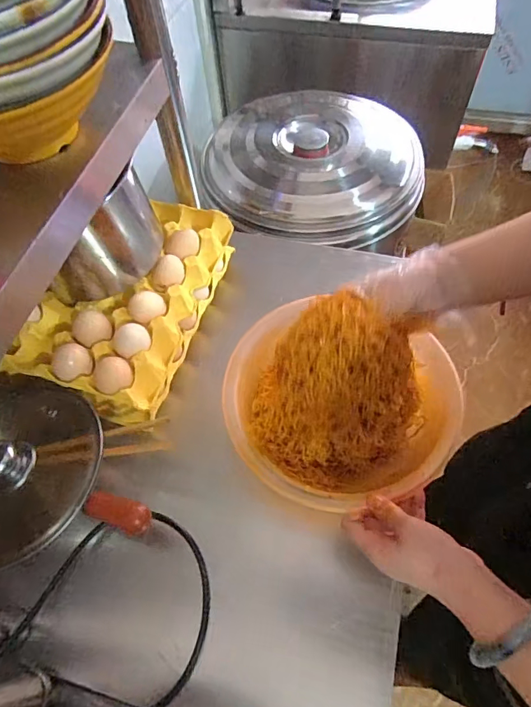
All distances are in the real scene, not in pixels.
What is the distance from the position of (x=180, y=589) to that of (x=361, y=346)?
0.56m

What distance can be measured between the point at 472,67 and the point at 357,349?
3.182 ft

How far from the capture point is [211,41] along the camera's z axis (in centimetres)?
104.0

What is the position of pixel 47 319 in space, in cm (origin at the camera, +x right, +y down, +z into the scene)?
(-26.5, -4.1, 54.2)

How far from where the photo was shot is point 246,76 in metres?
1.12

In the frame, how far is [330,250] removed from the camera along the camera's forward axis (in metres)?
0.67

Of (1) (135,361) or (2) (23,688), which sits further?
(1) (135,361)

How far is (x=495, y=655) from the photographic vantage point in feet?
0.98

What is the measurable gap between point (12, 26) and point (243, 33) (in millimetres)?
926

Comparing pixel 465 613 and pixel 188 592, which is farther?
pixel 188 592

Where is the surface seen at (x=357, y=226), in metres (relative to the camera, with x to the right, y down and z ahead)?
(0.156, -0.214, 0.755)

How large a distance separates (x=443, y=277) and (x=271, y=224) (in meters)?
0.44

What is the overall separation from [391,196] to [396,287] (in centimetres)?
48.4

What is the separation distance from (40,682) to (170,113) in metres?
0.59

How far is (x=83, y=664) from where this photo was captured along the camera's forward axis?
0.51 meters

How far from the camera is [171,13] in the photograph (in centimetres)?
95.9

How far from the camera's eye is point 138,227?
53.0 centimetres

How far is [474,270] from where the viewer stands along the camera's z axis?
0.37 metres

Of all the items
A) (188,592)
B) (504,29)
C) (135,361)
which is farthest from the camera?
(504,29)

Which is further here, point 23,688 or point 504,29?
point 504,29

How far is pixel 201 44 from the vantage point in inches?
40.75

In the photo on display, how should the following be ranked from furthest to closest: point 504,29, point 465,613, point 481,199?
point 481,199, point 504,29, point 465,613

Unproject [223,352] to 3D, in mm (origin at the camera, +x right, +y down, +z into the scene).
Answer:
(-66, -1, 699)
